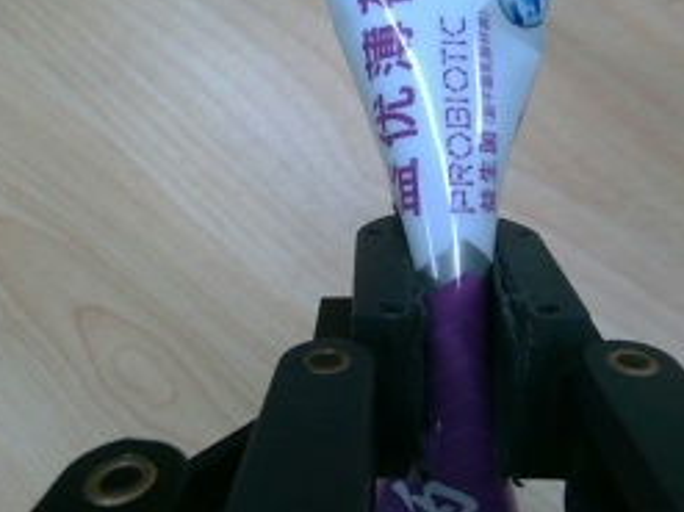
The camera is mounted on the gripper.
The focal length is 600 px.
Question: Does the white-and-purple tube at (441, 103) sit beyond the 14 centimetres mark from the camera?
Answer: no

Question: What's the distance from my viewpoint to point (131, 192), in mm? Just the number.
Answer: 213

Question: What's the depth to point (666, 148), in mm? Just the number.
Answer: 191

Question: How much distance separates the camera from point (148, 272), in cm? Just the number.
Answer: 20.6

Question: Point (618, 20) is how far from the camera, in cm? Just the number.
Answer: 20.3

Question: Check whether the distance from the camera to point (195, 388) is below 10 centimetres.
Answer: no

